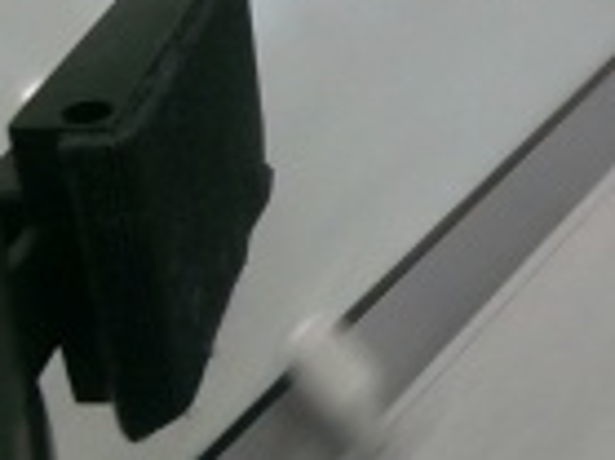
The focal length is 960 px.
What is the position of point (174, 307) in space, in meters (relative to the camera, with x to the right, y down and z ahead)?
(-0.011, 0.006, 0.087)

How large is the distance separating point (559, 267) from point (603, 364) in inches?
1.19

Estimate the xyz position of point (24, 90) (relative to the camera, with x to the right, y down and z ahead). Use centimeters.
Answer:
(-5.4, -2.8, 19.8)

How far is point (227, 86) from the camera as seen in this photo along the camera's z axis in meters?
0.101

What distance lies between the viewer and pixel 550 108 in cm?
24.0

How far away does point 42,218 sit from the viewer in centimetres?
8.4

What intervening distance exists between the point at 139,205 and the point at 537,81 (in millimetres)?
178

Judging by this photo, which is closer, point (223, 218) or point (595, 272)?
point (223, 218)

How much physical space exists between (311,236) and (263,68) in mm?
39

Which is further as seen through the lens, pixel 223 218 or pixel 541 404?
pixel 541 404

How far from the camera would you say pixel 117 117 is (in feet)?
0.262

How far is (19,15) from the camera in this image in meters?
0.199

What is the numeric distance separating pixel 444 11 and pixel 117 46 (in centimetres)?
15.5

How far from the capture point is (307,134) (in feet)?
0.710

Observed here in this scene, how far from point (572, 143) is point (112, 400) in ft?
0.688

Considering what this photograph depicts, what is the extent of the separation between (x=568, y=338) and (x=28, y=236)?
0.177 metres

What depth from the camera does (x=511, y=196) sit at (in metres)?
0.266

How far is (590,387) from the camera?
0.227 metres

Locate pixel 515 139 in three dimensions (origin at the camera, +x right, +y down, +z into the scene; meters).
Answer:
(0.052, -0.022, 0.234)

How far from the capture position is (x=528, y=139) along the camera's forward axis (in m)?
0.236
